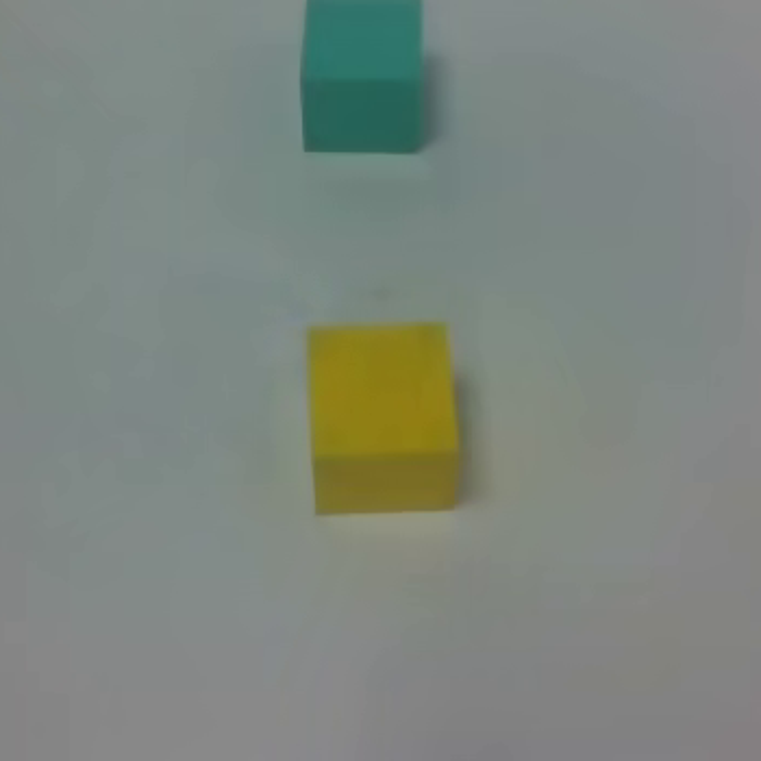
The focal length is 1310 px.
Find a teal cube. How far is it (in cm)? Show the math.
Location: (366, 72)
Edges: (301, 72), (425, 72)
Span in pixels = 425 - 301 = 124 px
Actual span ≈ 4.1 cm
Depth = focal length * actual span / span in pixels = 1310 * 4.1 / 124 = 43.3 cm
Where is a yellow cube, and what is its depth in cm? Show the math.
Location: (383, 414)
Edges: (381, 324), (389, 511)
Span in pixels = sqrt((389 - 381)^2 + (511 - 324)^2) = 187 px
Actual span ≈ 5.2 cm
Depth = focal length * actual span / span in pixels = 1310 * 5.2 / 187 = 36.4 cm
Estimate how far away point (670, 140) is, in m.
0.453
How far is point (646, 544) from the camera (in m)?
0.363
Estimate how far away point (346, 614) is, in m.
0.355
